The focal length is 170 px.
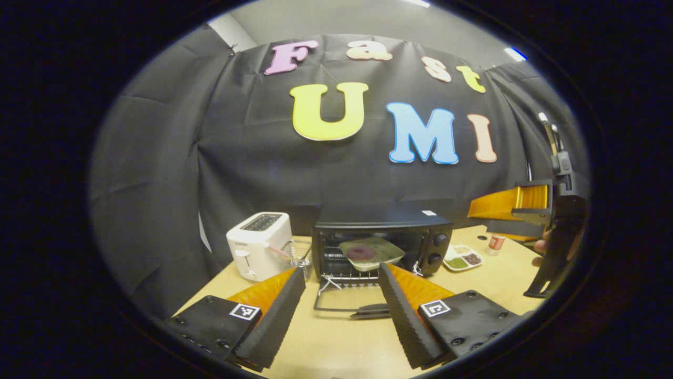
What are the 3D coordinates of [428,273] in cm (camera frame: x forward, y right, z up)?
(40.4, 28.4, -28.4)

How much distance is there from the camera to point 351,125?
2.129ft

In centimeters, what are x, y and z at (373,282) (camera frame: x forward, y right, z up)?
(39.4, 10.2, -28.0)

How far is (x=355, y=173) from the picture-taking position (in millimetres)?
688

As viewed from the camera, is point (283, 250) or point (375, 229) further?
point (283, 250)

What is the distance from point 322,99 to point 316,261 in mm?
744

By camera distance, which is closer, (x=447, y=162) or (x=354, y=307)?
(x=354, y=307)

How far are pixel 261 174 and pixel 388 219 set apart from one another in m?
0.564

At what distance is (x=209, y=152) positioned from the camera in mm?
650

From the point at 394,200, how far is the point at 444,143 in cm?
40.5

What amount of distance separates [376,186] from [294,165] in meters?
0.358

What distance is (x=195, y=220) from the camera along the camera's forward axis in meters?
0.574

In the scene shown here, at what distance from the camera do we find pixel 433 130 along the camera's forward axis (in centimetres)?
65.5

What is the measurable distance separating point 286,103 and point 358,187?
21.66 inches

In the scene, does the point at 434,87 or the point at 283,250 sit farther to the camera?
the point at 434,87

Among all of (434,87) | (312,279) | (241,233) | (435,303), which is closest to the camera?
(435,303)

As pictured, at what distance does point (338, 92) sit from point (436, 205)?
0.759 meters

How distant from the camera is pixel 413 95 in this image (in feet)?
2.121

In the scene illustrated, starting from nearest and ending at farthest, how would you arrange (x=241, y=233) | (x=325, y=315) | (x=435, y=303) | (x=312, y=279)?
1. (x=435, y=303)
2. (x=325, y=315)
3. (x=241, y=233)
4. (x=312, y=279)

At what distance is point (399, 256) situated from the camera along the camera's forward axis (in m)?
0.407

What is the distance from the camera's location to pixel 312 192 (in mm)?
702

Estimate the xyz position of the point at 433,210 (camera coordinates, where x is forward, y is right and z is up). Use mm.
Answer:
(693, 455, -94)

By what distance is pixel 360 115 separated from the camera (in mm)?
649
